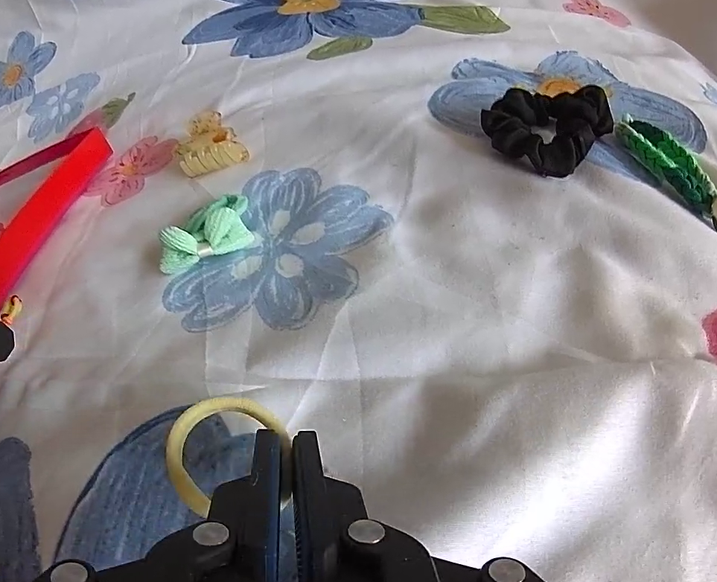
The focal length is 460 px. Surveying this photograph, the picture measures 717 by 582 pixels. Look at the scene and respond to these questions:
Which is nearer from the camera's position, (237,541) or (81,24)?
(237,541)

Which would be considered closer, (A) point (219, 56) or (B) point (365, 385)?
(B) point (365, 385)

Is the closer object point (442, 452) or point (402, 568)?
point (402, 568)

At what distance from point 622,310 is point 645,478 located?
6.8 centimetres

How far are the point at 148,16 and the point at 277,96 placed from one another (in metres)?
0.33

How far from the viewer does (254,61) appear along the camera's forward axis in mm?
359

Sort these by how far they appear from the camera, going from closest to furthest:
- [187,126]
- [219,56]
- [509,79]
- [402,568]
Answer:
[402,568] → [509,79] → [187,126] → [219,56]

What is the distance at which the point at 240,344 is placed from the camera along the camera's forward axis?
0.17m

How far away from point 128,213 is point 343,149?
0.14 meters

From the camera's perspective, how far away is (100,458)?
0.440 feet

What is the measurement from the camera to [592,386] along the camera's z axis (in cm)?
13.3

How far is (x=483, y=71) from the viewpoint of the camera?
0.979 feet

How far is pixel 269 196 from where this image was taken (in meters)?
0.24

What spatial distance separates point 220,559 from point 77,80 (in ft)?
1.85

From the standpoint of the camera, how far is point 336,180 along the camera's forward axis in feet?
0.77

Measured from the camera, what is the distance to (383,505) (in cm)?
11.8

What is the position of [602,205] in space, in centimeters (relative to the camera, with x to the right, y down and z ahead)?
(11.6, -4.1, 19.1)

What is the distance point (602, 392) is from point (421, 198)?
0.12 metres

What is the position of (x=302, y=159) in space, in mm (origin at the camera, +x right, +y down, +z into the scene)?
(-30, -75, 253)

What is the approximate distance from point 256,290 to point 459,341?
9.0 centimetres

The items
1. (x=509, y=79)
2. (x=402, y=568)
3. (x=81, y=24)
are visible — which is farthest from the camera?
(x=81, y=24)

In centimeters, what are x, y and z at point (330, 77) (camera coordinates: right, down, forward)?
(-1.6, -15.8, 31.3)

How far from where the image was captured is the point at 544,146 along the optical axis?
20.0cm
